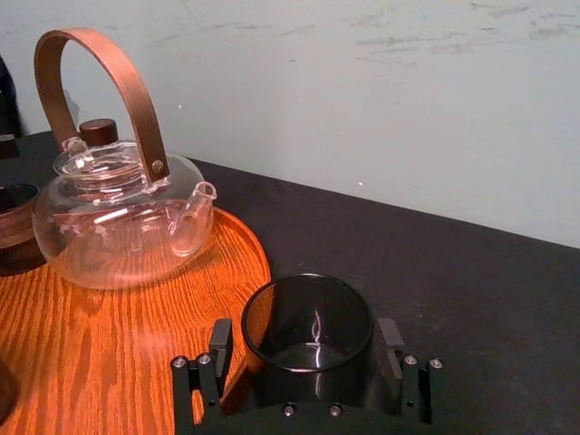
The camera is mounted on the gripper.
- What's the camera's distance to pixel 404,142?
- ~35.3 cm.
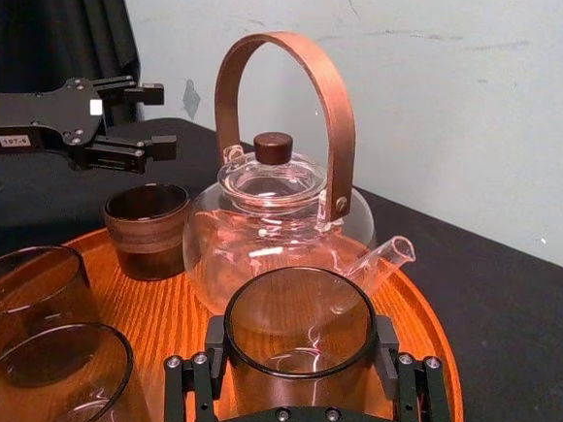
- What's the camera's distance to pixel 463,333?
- ~25.9 cm.
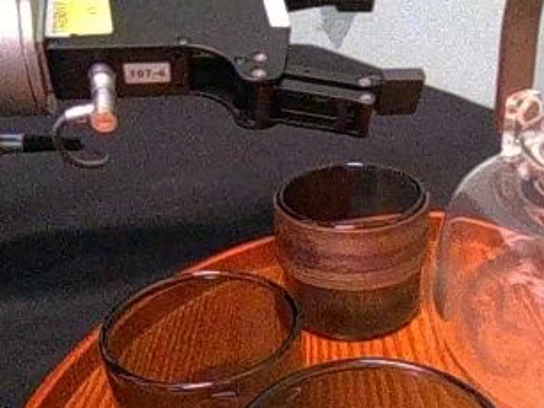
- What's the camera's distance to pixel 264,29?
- ~29.7 cm.
